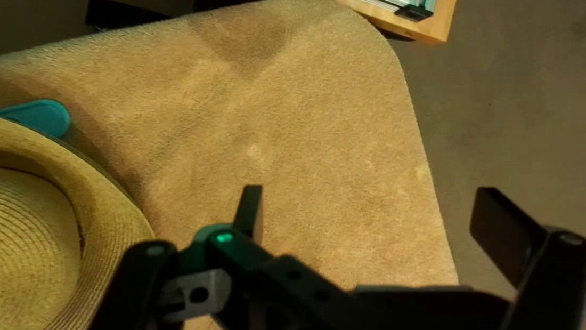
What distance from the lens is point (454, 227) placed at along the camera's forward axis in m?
1.53

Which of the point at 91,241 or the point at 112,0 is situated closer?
the point at 91,241

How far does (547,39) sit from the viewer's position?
1567 millimetres

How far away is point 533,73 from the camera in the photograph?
1.56m

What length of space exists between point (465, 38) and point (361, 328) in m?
1.62

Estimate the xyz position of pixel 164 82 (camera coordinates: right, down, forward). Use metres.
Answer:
(-0.144, -0.092, 0.435)

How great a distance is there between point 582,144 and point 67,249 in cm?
194.7

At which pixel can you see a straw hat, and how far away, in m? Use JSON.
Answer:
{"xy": [1, 242], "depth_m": 0.297}

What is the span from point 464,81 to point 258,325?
157.4 centimetres

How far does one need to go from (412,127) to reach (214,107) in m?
0.26

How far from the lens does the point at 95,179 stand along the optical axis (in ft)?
1.29

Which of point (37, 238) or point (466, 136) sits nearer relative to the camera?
point (37, 238)

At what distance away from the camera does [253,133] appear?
46.9cm

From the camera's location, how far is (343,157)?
50.4cm

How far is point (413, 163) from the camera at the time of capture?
53.3 cm

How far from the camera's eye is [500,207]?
13.9cm

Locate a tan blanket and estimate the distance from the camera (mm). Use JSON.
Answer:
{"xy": [320, 125], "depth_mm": 492}

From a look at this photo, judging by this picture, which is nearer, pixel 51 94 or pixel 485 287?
pixel 51 94

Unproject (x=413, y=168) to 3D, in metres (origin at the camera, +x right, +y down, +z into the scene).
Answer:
(0.164, 0.004, 0.533)
